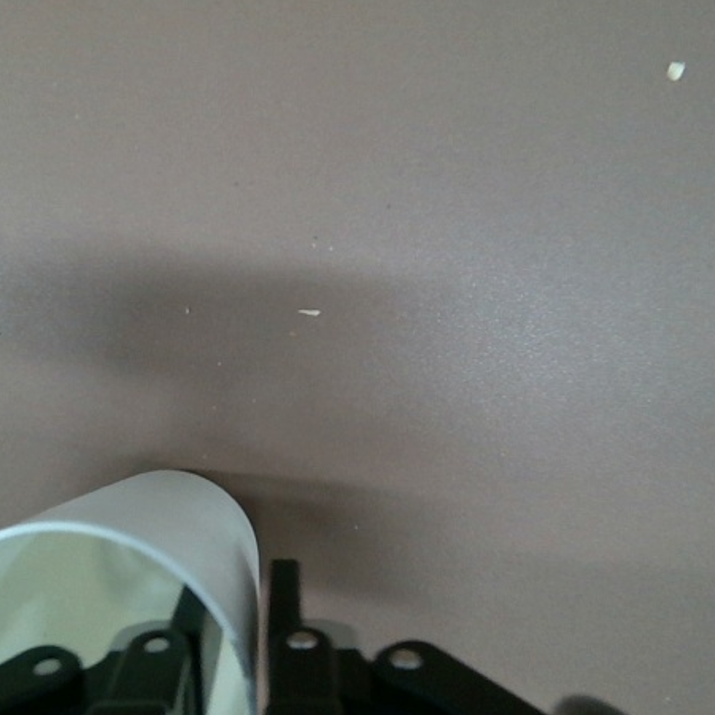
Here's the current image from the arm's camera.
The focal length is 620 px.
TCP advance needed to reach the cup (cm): 2.7
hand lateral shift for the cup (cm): left by 4.7
